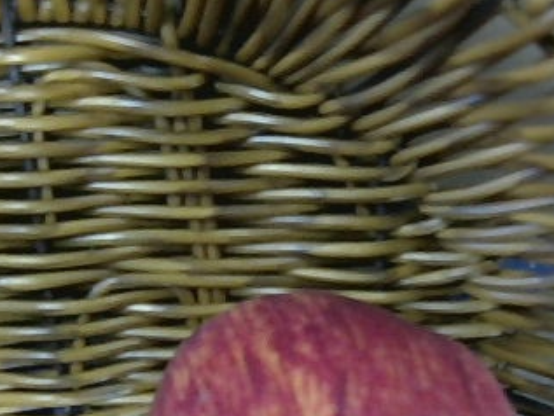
Question: If I'm looking through this camera, how far away is the point at (x=441, y=371)?
Answer: about 0.133 m

Question: Who is nearer to the camera, the point at (x=226, y=261) or the point at (x=463, y=0)?
Answer: the point at (x=463, y=0)

Question: Between the point at (x=462, y=360) and the point at (x=107, y=257), which is further from where the shot was taken?
Answer: the point at (x=107, y=257)

Question: Please report the distance between the lens and the point at (x=215, y=42).
Answer: about 0.162 m

